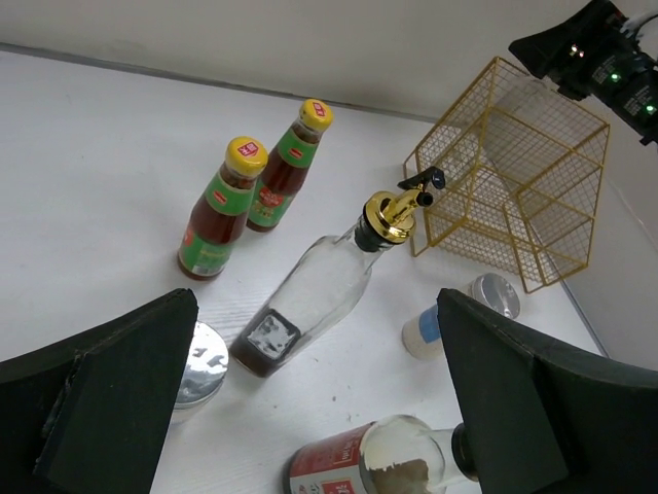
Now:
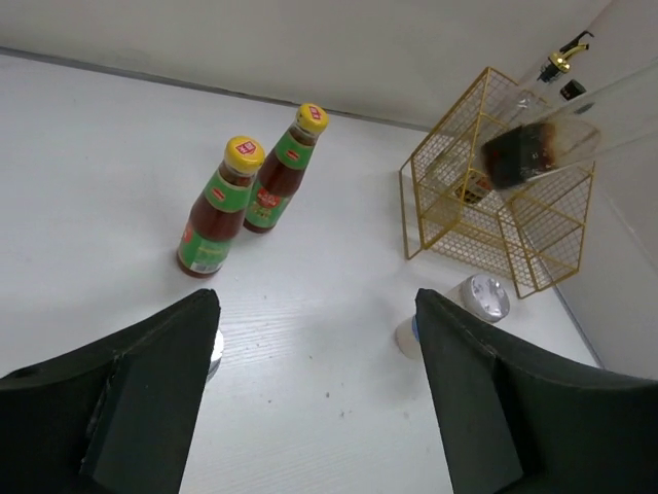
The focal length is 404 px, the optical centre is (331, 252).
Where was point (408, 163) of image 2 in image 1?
[413, 155]
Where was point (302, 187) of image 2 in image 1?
[306, 185]
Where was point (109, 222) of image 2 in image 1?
[107, 225]
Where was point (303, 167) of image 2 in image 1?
[307, 165]
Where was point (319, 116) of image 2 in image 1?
[323, 113]
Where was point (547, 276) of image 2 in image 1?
[555, 271]
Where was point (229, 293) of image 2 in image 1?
[232, 296]
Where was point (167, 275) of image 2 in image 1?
[167, 277]
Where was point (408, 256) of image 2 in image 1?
[415, 254]
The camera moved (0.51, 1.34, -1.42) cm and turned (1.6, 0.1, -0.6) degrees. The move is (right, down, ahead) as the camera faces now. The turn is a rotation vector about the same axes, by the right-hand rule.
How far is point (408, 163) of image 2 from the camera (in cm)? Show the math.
Match in image 1: (413, 155)
Lens distortion: small
Corrected for the turn = (413, 155) rotated by (-1.6, -0.1, 0.6) degrees = (413, 168)
Parallax in x = 413 - 408 = 5 px, too small to triangulate
Depth ≈ 79.3 cm
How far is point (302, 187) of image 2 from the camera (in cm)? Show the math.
Match in image 1: (306, 185)
Lens distortion: small
Corrected for the turn = (306, 185) rotated by (-1.6, -0.1, 0.6) degrees = (306, 196)
Parallax in y = 196 - 187 = 9 px, too small to triangulate
Depth ≈ 62.1 cm
